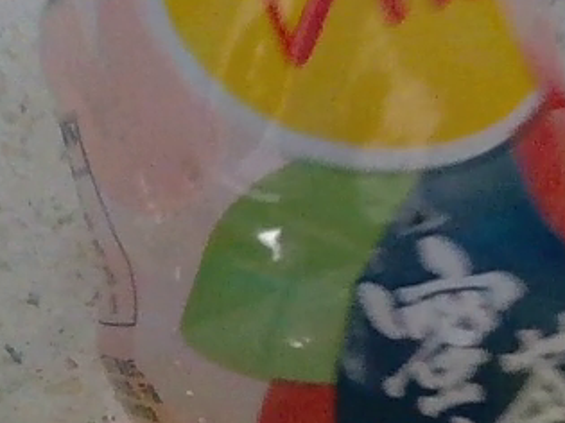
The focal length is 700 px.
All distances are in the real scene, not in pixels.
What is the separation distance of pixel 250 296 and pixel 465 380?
21 millimetres

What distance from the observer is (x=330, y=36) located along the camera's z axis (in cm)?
6.3

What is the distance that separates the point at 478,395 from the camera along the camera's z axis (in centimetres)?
6.4

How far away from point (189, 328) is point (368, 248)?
18 millimetres

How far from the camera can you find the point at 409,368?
0.063 metres

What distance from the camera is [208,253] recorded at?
64 millimetres

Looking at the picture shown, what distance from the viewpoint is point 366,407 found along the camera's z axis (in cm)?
6.4

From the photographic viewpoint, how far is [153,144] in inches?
2.65

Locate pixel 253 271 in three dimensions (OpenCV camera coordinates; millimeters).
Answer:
(-2, 5, 63)

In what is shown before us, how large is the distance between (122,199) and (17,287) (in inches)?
2.36

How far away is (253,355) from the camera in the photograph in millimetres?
64

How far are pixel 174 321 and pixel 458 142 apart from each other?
0.031m

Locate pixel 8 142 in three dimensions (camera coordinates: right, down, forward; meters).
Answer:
(-0.045, -0.012, 0.122)

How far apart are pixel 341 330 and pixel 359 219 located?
0.033 ft

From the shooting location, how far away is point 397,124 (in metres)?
0.063

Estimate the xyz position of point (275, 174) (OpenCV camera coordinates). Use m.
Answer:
(-0.001, -0.003, 0.063)

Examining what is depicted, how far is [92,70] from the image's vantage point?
7.4 centimetres

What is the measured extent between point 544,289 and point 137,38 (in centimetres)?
4.6
